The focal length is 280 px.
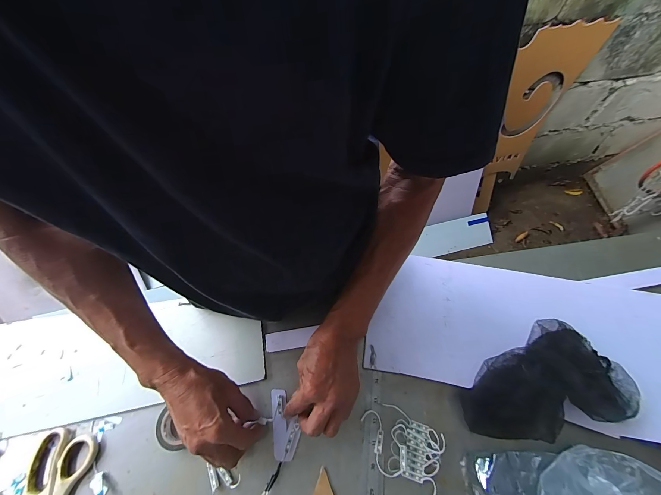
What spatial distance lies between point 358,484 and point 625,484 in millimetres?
277

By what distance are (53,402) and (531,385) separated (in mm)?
657

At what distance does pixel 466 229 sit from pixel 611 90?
71.6 cm

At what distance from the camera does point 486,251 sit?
1.355 meters

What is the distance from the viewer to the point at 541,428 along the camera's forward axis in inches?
14.00

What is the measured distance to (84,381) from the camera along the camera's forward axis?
1.350 ft

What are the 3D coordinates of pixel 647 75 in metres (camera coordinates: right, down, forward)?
(1.139, -0.619, 1.009)

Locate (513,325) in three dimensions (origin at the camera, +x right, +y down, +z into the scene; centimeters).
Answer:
(27.4, 11.7, 42.1)

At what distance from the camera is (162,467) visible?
0.369m

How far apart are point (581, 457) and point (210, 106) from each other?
0.528 metres

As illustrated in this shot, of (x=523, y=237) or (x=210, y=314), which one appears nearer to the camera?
(x=210, y=314)

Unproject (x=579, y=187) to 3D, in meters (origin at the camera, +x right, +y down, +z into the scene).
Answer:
(1.352, -0.327, 1.524)

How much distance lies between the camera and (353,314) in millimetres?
364

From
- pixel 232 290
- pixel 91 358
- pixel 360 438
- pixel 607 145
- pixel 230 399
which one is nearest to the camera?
pixel 232 290

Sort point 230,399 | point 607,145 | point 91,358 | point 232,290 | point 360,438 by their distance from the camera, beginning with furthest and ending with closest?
point 607,145, point 91,358, point 360,438, point 230,399, point 232,290

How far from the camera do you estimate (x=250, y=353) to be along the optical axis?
429mm

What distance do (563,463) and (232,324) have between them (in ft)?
1.510

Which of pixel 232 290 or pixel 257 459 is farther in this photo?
pixel 257 459

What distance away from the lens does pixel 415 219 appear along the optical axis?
35.5cm

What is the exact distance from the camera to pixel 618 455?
0.294 meters

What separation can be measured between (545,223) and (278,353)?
155.3 centimetres

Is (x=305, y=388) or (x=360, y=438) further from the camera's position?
(x=360, y=438)

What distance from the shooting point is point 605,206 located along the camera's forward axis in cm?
140.9
